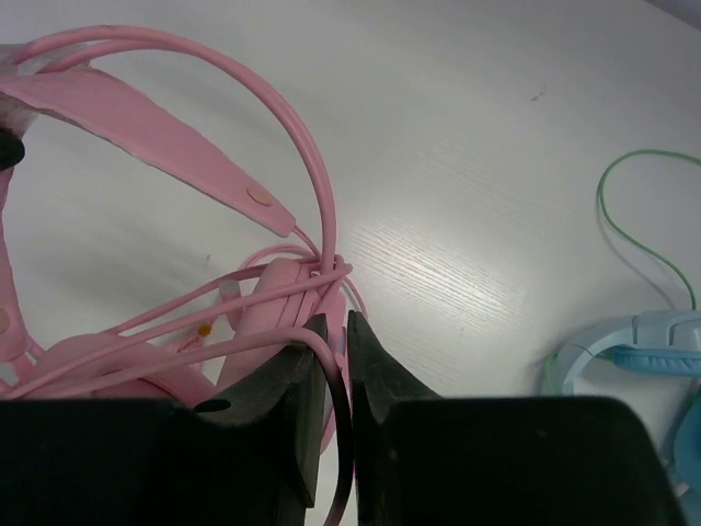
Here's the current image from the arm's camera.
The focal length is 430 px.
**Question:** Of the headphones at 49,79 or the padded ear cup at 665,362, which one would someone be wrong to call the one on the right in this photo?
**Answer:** The headphones.

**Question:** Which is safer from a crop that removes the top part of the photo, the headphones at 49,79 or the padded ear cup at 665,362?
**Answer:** The padded ear cup.

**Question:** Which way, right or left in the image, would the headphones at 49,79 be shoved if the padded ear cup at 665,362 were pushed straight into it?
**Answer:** Left.

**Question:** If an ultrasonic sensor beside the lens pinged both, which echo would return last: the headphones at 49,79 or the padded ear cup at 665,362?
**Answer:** The padded ear cup.

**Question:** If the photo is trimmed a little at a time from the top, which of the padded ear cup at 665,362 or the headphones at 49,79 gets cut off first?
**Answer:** The headphones.

